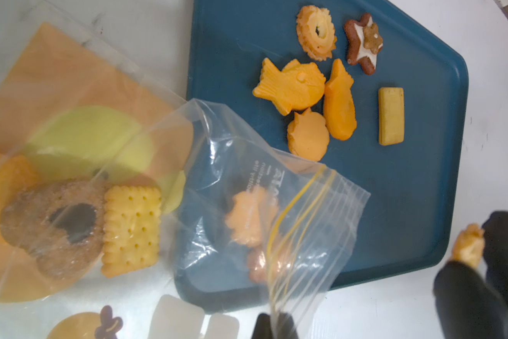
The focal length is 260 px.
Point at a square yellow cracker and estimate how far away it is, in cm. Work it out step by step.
Position in the image: (132, 230)
Edge pixels: (130, 272), (133, 185)
Span in pixels = √((133 − 130)² + (272 − 185)²) = 87 px
Actual span ≈ 5.0 cm
Depth = focal length × actual span / span in pixels = 260 × 5.0 / 87 = 14.9 cm
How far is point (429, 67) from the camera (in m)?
0.321
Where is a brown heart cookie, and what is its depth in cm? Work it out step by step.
Position in the image: (66, 225)
Edge pixels: (47, 276), (55, 182)
Span in pixels = √((55 − 47)² + (276 − 182)²) = 94 px
Actual span ≈ 4.8 cm
Depth = focal length × actual span / span in pixels = 260 × 4.8 / 94 = 13.3 cm
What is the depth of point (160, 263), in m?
0.167
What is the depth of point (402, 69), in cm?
29.0
